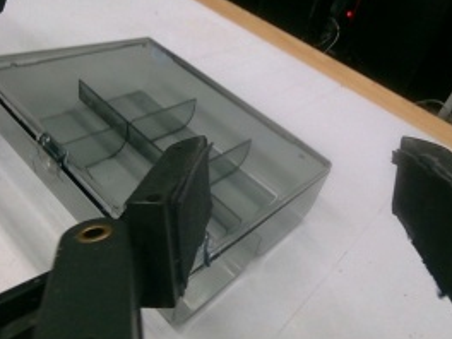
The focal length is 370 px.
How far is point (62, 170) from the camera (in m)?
0.177
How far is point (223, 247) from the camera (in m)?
0.165
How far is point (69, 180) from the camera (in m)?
0.177
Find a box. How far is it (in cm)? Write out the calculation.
Position in the image: (91, 107)
Endpoints: (65, 206), (207, 77)
Apparent size = √((207 - 65)² + (206 - 77)²) = 192 px
True size ≈ 13.0 cm
Distance from the camera = focal length · true size / apparent size = 370 · 13.0 / 192 = 25.1 cm
